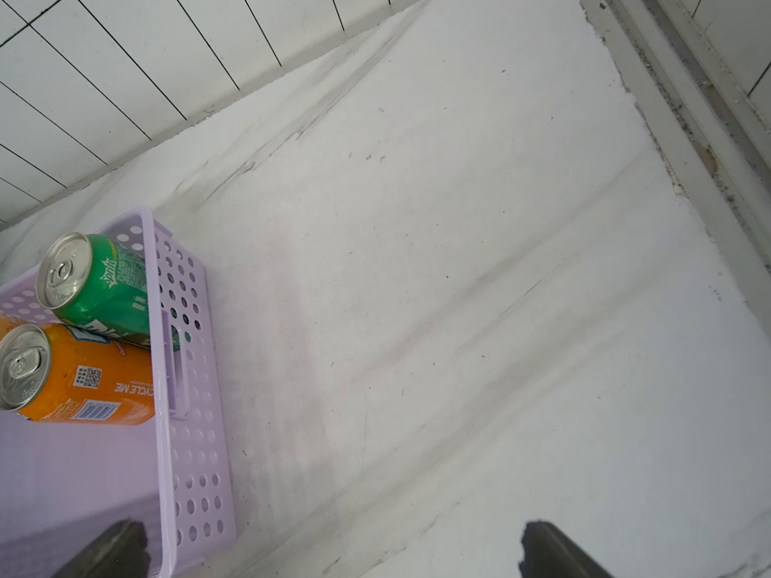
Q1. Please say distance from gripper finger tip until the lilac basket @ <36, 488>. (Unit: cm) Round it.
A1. Approximately 42 cm

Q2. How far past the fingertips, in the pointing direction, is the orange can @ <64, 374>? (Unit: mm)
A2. Approximately 163 mm

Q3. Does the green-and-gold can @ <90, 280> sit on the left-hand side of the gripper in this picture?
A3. Yes

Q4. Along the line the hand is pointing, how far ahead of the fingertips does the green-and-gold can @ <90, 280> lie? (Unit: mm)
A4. Approximately 187 mm

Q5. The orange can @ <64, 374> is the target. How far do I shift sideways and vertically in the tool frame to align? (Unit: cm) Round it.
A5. 19 cm to the left, then 7 cm down

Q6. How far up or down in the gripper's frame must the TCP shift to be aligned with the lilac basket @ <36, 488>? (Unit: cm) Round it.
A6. 22 cm down

